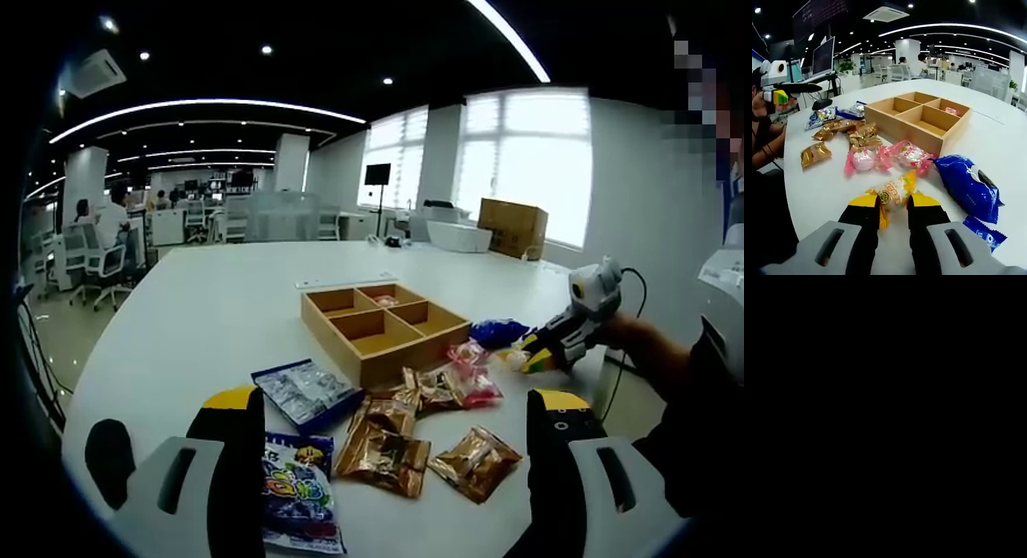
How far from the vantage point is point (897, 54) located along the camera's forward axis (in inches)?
186.57

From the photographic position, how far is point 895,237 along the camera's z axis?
9.6 cm

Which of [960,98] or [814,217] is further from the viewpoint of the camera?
[960,98]

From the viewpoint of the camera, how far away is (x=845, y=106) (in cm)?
43.7

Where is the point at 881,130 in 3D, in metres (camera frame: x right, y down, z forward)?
(-0.017, -0.014, 0.263)

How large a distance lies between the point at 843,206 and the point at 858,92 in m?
0.631

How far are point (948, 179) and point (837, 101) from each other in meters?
0.556

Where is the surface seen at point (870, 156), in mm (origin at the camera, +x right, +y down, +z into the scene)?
(-29, 29, 178)

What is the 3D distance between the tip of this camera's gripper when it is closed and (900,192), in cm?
2.4

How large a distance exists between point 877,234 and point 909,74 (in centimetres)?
324.6

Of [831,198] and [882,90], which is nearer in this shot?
[831,198]

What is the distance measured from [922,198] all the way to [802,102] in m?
1.732

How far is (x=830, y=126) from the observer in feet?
0.925

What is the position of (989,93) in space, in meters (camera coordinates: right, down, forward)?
(0.984, -0.448, 0.843)

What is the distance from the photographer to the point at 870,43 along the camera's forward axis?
438.8cm

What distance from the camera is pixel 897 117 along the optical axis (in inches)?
9.05

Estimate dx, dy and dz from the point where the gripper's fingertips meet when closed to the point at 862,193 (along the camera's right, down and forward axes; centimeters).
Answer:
(-5.3, 1.6, 1.8)

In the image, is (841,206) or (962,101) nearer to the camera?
(841,206)

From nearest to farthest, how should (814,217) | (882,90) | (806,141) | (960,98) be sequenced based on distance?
(814,217)
(806,141)
(960,98)
(882,90)

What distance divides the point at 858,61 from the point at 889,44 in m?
1.721

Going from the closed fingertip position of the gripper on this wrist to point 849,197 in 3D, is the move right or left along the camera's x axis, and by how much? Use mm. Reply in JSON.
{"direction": "left", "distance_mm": 69}

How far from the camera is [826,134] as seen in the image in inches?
10.18

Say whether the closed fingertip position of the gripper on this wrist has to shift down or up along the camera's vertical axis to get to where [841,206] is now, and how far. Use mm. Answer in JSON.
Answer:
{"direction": "down", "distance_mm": 30}

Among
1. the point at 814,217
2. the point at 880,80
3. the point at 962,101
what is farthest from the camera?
the point at 880,80

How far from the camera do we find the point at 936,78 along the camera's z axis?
3.181 meters

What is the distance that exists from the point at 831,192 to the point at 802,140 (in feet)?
0.652

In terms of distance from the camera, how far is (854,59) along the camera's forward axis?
4.596 metres
